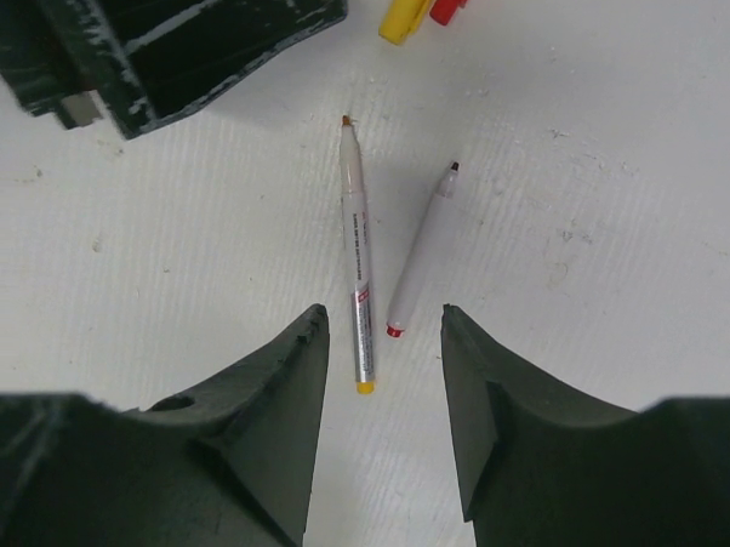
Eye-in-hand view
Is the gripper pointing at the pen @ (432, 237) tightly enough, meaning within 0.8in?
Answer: No
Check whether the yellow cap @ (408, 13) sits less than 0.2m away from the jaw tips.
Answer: Yes
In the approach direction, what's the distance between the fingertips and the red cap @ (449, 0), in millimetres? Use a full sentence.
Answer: The forward distance from the fingertips along the approach axis to the red cap @ (449, 0) is 118mm.
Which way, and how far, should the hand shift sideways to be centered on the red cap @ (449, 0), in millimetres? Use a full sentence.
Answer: To line the gripper up with the red cap @ (449, 0), it needs to move 25mm right.
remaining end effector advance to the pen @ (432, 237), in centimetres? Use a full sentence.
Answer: The along-axis distance from the fingertips to the pen @ (432, 237) works out to 6.6cm.
